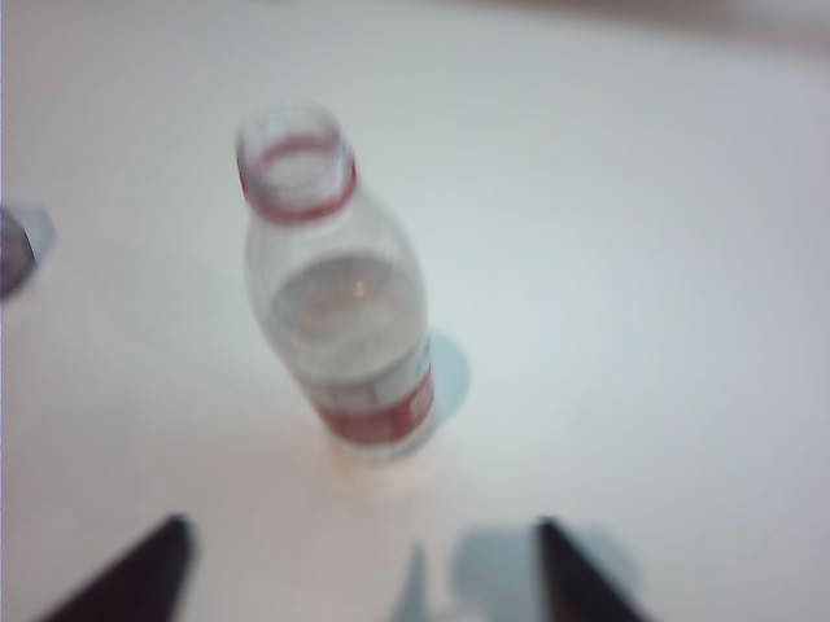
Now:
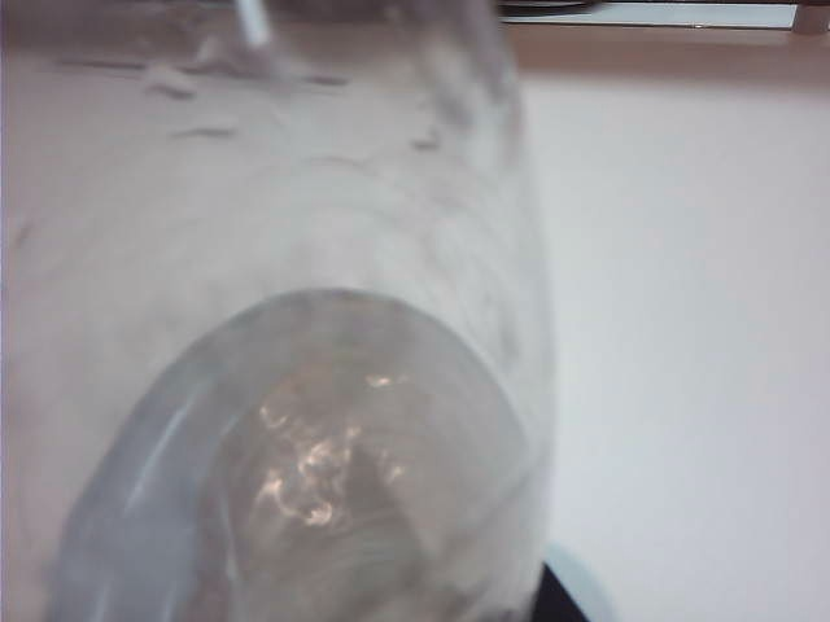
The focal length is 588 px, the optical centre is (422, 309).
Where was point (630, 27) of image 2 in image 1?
out of view
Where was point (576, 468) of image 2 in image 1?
[462, 302]
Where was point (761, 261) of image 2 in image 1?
[576, 171]
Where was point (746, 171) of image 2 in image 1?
[580, 98]
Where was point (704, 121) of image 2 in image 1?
[561, 49]
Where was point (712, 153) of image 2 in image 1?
[562, 80]
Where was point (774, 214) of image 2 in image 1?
[590, 135]
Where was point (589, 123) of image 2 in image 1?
[481, 46]
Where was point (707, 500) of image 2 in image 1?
[524, 314]
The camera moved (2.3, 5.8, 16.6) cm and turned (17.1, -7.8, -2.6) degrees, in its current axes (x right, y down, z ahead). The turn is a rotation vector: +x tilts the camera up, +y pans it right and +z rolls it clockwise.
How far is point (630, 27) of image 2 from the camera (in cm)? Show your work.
Same point in image 1: out of view, so can't triangulate
Depth: about 50.8 cm
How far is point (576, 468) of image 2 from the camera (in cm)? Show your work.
Same point in image 1: (462, 302)
Lens distortion: small
Without the rotation = (462, 302) rotated by (-17.1, 7.8, 2.6) degrees = (544, 488)
Disparity in x = 544 - 576 = -32 px
Pixels from centre = 544 - 422 = 122 px
Depth = (focal length * move right - pixels from centre * move ahead) / disparity = (588 * 2.3 - 122 * 16.6) / (-32) = (1352.4 - 2025.2) / (-32) = -672.8 / (-32) = 21.0 cm
